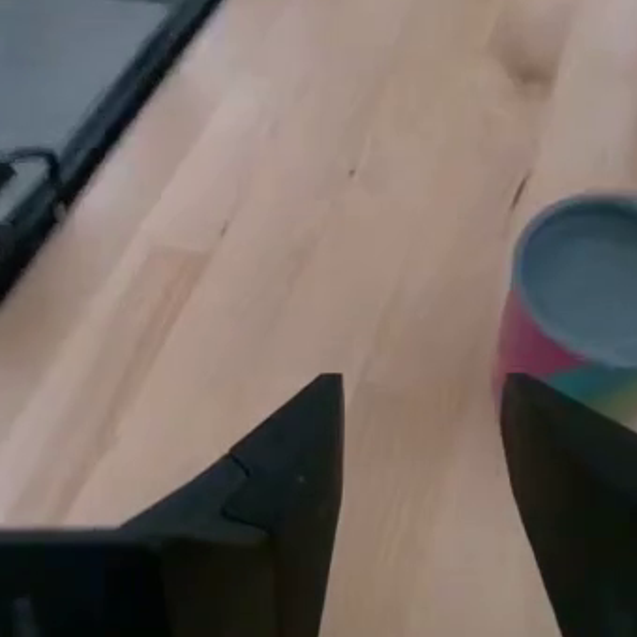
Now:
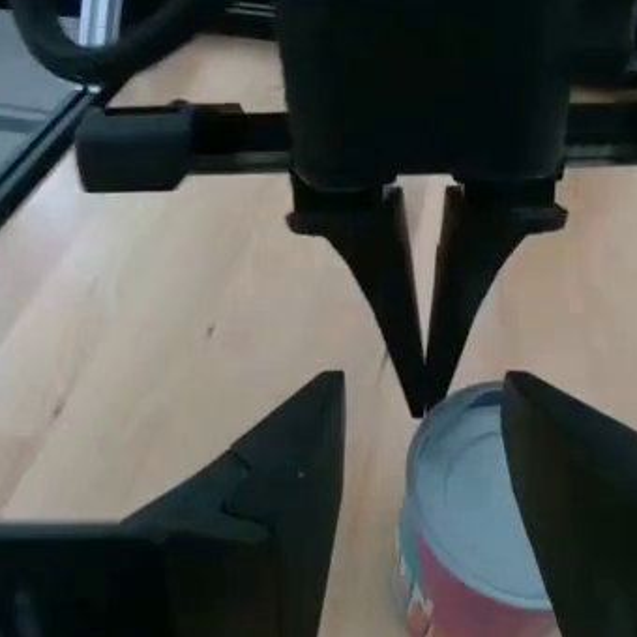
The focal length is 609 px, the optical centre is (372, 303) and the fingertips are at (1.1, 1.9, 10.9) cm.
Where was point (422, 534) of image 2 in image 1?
[534, 323]
